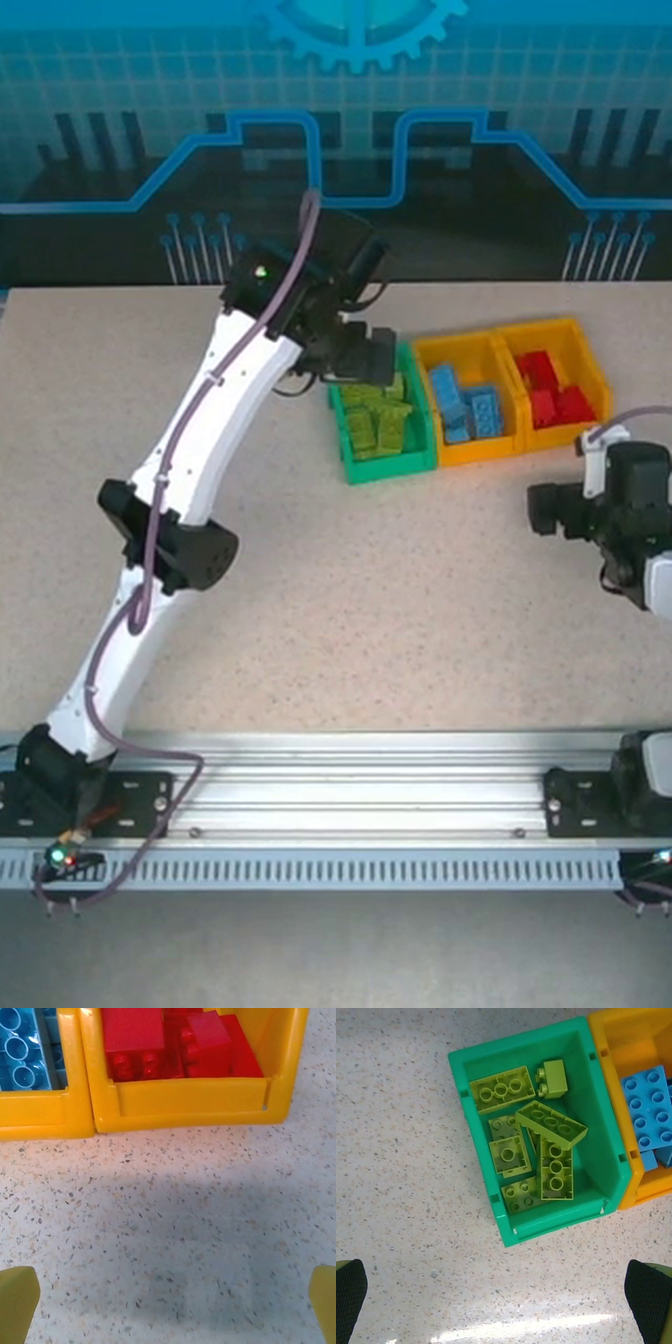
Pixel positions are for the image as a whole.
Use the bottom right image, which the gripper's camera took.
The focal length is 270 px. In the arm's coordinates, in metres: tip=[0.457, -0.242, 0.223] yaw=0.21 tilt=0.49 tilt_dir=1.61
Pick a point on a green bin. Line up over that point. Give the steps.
Green bin: at (562, 1220)
Spot straight below the gripper: (480, 1208)
Error right in the picture ≈ 0.081 m
Error up in the picture ≈ -0.008 m
Picture right, in the arm's axes = (cos(yaw), sin(yaw)) = (cos(0.21), sin(0.21)) = (0.978, 0.208)
Picture up, in the arm's axes = (-sin(yaw), cos(yaw)) = (-0.208, 0.978)
Move = error right · picture right + error up · picture up = 0.081 · (0.978, 0.208) + (-0.008) · (-0.208, 0.978) = (0.081, 0.009) m
Target = tip + move = (0.457, -0.242) + (0.081, 0.009) = (0.538, -0.233) m
Distance to move = √(0.081² + 0.009²) = 0.081 m
Lined up already (within 0.02 m)? 0.081 ≥ 0.02, so no
